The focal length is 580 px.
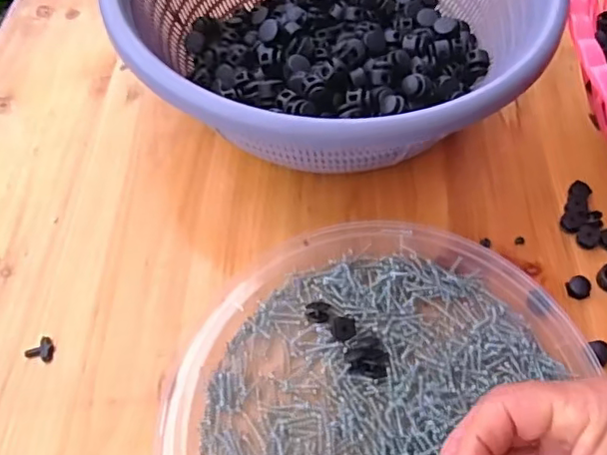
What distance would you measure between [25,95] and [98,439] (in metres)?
0.27

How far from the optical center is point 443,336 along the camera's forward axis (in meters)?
0.34

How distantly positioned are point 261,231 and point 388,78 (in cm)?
13.2

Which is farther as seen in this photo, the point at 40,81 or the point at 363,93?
the point at 40,81

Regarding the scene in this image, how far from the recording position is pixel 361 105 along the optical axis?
353mm

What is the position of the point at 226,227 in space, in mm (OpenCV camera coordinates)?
(-51, -1, 389)

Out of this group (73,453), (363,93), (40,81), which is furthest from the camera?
(40,81)

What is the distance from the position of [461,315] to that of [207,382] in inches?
5.97

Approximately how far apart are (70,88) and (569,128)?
0.39 metres

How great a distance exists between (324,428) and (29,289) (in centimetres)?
19.9

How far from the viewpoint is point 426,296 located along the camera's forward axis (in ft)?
1.15

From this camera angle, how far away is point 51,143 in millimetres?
425

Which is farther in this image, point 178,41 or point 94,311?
point 178,41

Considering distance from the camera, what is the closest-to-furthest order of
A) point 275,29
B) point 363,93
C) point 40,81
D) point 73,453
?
point 73,453, point 363,93, point 275,29, point 40,81

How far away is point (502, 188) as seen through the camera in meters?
0.40

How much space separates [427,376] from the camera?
0.33 m

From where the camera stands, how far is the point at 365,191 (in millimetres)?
397

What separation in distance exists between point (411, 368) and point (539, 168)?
7.10 inches

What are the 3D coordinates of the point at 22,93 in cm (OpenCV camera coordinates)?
(-21.8, -10.5, 44.9)

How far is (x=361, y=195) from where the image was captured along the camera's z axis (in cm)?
39.7

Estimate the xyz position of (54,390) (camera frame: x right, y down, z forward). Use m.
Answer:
(-0.138, 0.090, 0.335)

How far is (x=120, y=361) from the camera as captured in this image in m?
0.34
